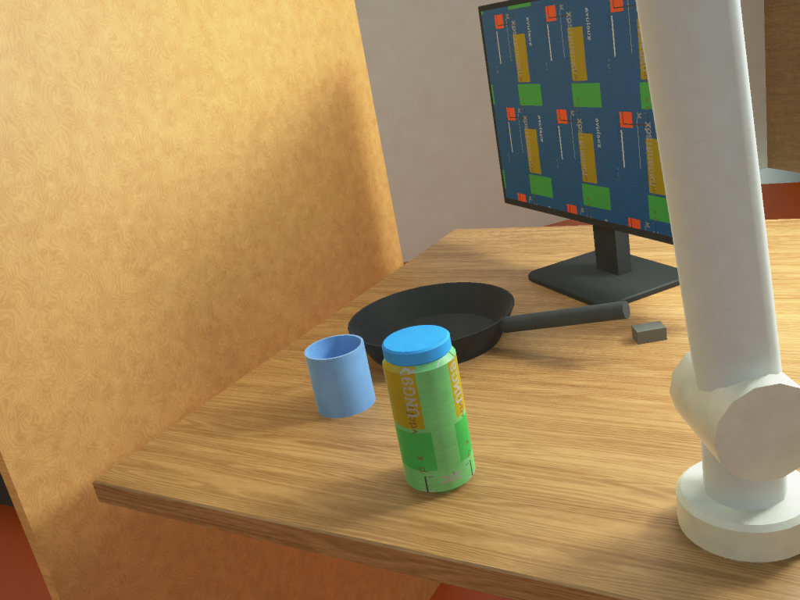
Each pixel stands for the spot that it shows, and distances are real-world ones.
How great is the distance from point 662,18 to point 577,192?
74.1 cm

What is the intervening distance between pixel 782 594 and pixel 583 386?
1.216 ft

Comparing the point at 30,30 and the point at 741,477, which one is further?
the point at 30,30

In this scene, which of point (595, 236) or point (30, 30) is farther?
point (595, 236)

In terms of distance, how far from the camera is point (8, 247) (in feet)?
3.182

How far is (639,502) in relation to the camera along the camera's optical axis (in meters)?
0.685

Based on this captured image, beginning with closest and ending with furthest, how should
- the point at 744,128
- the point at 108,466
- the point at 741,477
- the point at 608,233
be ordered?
1. the point at 744,128
2. the point at 741,477
3. the point at 108,466
4. the point at 608,233

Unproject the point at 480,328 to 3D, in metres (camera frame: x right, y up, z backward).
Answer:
(0.117, -0.041, -1.116)

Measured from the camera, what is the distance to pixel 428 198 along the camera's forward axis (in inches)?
183.50

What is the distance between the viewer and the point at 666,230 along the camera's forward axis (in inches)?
41.37

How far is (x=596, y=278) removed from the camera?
1.207 meters

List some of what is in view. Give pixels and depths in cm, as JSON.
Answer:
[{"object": "monitor", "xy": [580, 137], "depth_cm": 117.0}, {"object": "jar", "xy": [428, 408], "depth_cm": 71.6}]

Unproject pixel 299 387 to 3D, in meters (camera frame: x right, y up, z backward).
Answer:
(-0.136, -0.119, -1.046)

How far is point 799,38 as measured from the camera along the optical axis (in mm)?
4741

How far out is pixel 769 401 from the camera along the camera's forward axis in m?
0.550

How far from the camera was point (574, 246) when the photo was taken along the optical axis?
4.633ft

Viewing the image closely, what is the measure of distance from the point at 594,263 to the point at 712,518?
72.0 cm

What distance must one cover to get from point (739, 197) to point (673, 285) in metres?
0.652
